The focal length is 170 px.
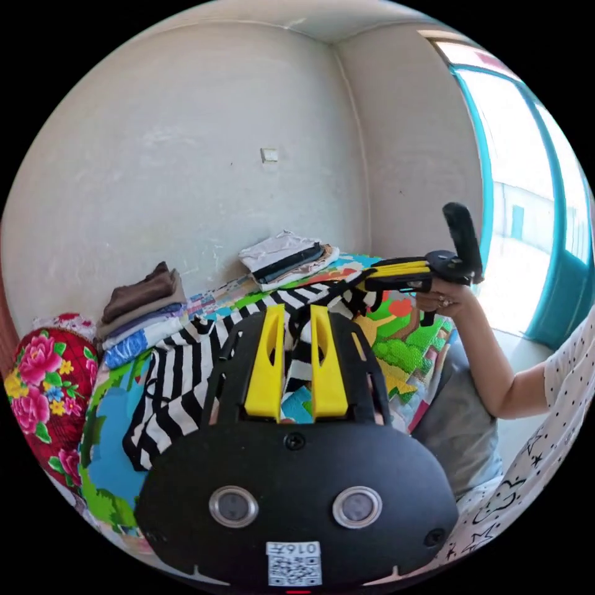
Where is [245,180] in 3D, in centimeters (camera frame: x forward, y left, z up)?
(92.0, 34.6, 77.8)

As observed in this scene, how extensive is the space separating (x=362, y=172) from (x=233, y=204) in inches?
55.26

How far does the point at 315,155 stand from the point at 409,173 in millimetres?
901

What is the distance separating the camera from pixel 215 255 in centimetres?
99.1

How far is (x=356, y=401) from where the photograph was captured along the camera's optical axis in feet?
0.202

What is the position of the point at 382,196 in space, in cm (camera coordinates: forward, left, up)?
(150.5, -86.1, 110.8)

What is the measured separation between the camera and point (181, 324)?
653mm

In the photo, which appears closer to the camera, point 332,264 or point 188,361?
point 188,361

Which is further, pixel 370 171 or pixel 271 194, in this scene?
pixel 370 171

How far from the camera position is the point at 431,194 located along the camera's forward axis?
3.657 ft

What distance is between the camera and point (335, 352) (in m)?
0.084

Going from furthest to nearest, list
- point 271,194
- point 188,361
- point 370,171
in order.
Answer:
point 370,171, point 271,194, point 188,361

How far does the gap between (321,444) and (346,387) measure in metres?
0.028

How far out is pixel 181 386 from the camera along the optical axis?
396mm

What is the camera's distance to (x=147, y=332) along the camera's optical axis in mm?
556

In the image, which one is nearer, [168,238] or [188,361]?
[188,361]

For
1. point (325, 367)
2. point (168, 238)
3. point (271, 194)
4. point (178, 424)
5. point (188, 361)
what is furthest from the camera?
point (271, 194)

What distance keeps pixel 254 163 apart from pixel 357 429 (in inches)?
51.85

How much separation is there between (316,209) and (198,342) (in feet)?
4.203

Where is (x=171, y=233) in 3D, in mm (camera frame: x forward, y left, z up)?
(789, 732, 390)

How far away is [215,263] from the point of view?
101.4 centimetres

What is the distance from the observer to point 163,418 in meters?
0.259

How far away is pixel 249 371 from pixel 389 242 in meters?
2.043
